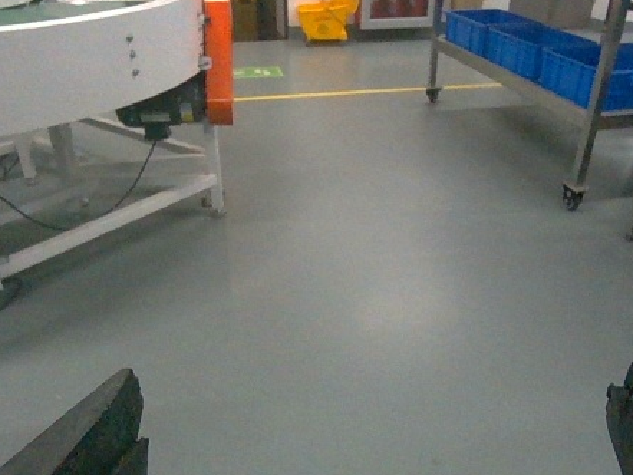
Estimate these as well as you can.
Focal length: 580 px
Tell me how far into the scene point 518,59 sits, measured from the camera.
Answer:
2.62 metres
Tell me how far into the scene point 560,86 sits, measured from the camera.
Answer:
2.36 metres
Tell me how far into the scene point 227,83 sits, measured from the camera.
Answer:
1.92 metres
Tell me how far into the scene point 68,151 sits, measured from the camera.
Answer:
2.16 metres
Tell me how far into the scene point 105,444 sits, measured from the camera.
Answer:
0.08 metres
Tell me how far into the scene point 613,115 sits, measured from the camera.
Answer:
2.14 metres
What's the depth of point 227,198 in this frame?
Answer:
2.43 metres
